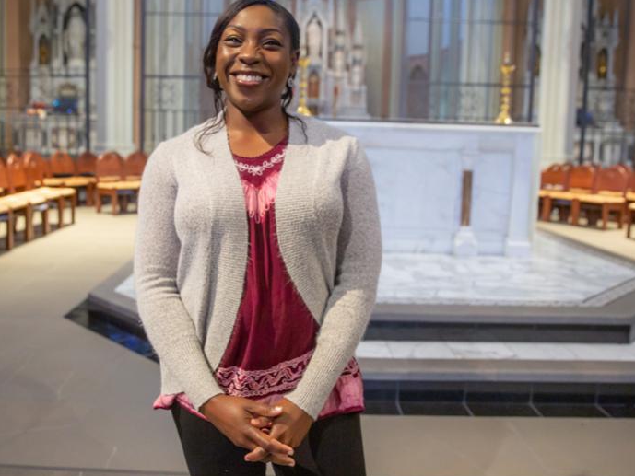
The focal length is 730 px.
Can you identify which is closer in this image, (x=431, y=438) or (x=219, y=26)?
(x=219, y=26)

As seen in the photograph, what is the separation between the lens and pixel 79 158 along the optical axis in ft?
36.5

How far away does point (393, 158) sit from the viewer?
20.7 ft

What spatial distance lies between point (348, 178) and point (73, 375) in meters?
2.75

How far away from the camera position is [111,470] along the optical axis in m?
2.67

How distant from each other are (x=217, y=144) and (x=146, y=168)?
144 millimetres

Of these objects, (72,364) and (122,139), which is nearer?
(72,364)

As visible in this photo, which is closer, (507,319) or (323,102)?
(507,319)

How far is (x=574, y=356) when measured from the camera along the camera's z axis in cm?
409

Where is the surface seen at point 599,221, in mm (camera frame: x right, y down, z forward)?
(4035, -238, 10646)

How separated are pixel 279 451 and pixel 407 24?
18.4m

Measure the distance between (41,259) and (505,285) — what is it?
13.9ft

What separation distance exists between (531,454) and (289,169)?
2153mm

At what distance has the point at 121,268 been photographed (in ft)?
19.2

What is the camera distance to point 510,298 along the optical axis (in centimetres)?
478

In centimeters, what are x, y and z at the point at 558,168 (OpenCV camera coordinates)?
(351, -101, 1079)

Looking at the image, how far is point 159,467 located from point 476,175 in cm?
442

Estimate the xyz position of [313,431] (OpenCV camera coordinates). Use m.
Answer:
(-0.01, 0.37, 1.41)

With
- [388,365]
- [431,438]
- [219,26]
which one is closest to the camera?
[219,26]

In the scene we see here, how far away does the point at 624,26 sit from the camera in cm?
1576

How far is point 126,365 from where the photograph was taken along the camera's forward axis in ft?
12.7

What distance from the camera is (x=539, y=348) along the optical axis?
4.24 metres

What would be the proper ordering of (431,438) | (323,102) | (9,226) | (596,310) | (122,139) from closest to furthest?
(431,438), (596,310), (9,226), (122,139), (323,102)
